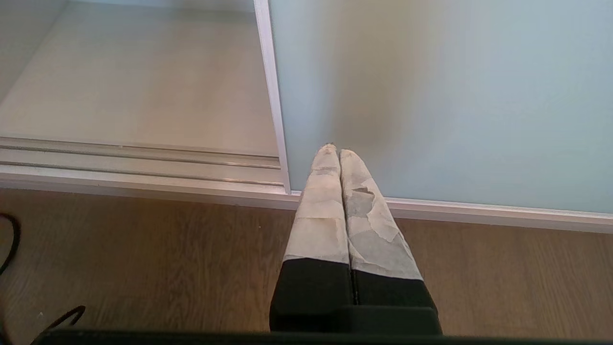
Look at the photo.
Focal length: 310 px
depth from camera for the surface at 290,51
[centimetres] 33.8
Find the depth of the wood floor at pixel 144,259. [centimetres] 68.9
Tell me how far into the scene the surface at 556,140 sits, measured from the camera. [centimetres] 45.7
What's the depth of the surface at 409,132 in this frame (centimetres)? 46.3
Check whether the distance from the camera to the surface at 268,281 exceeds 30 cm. yes
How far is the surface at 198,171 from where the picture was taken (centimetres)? 70.9
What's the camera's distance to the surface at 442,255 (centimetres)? 70.0
